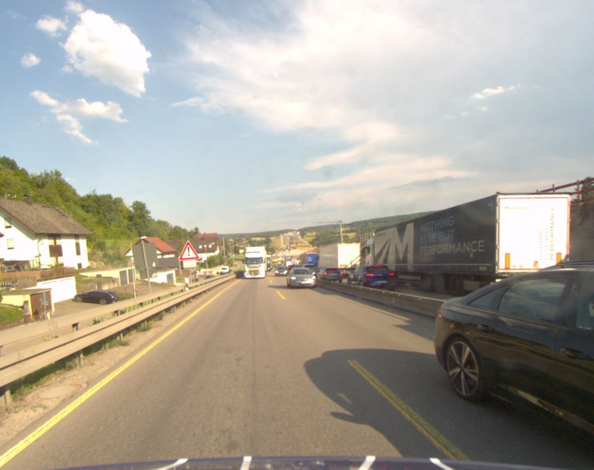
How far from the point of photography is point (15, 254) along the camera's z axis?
143 feet

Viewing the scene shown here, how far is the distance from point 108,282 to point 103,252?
34343 mm

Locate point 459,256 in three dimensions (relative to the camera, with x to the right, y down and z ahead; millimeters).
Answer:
(6767, 995, 16801)

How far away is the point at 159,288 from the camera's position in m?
51.6

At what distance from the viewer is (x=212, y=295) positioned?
21.8 meters

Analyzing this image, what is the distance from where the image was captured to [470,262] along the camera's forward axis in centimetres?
1592

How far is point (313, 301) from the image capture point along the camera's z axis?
1653 cm

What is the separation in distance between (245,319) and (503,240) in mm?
9550

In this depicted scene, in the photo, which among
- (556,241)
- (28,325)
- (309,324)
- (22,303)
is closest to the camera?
(309,324)

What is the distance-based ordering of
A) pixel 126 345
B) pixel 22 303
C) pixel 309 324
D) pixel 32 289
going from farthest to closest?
pixel 32 289 > pixel 22 303 > pixel 309 324 > pixel 126 345

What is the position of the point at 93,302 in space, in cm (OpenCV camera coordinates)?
(-2312, 744, 3771)

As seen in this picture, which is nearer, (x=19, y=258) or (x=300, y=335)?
(x=300, y=335)

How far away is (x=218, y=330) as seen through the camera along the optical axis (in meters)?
9.51

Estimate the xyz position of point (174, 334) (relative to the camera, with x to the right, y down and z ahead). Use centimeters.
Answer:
(-331, 263, 913)

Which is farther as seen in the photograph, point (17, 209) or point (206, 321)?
point (17, 209)

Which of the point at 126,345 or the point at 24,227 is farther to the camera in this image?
the point at 24,227

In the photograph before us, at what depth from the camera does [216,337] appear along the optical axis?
859cm

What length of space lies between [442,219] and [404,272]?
539 centimetres

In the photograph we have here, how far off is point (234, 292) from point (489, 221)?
15.3 m

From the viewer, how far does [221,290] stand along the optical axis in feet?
85.0

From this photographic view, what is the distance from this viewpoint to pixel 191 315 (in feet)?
42.1

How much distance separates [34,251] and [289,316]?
4658cm

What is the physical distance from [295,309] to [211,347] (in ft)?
21.4
